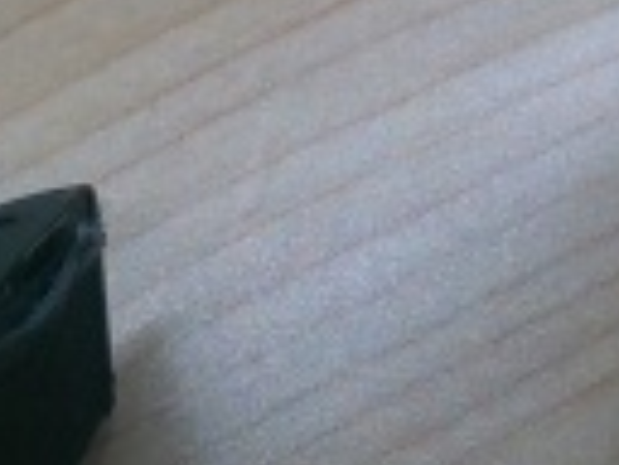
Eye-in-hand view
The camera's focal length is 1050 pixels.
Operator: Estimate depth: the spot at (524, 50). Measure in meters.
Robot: about 0.125 metres
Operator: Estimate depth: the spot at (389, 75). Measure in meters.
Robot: about 0.124 metres
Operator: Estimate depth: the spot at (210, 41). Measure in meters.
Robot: about 0.128 metres
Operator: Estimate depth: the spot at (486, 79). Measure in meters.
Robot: about 0.123 metres
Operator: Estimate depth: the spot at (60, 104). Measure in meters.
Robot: about 0.125 metres
